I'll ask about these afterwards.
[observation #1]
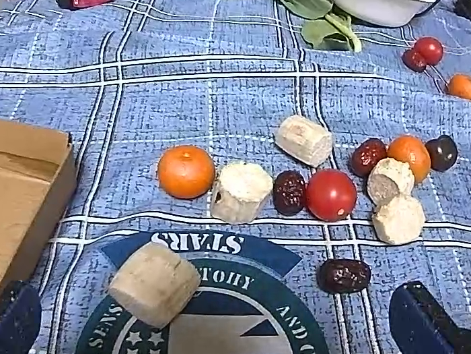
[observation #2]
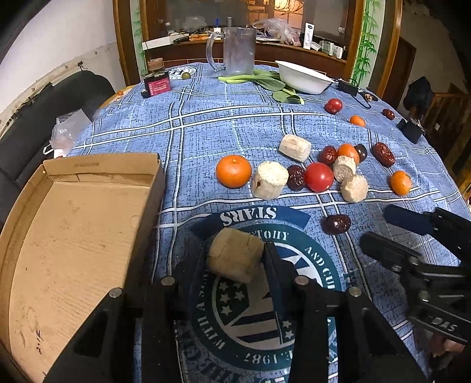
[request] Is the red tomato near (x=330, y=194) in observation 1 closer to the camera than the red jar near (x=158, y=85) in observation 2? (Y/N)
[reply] Y
